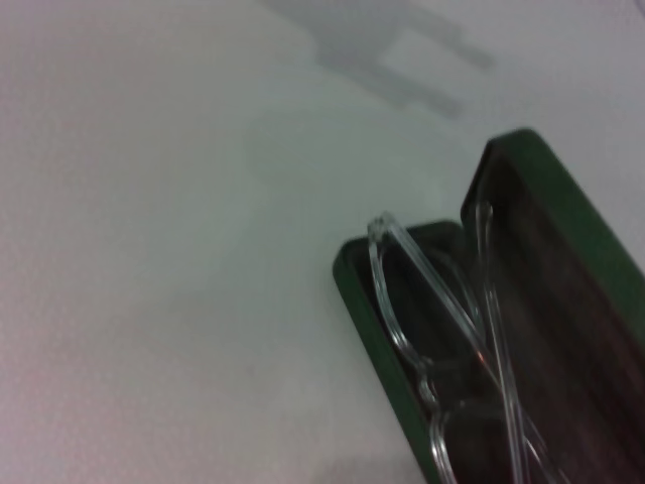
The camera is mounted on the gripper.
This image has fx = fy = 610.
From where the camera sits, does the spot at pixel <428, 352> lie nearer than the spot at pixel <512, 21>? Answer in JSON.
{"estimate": true}

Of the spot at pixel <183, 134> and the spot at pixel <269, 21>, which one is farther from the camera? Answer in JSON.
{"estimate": "spot at pixel <269, 21>"}

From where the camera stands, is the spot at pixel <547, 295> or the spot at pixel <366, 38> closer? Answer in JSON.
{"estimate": "spot at pixel <547, 295>"}

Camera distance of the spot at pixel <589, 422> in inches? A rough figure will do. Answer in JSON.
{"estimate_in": 9}

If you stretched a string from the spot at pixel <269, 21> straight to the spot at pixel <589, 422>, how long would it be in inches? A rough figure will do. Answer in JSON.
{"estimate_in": 10}

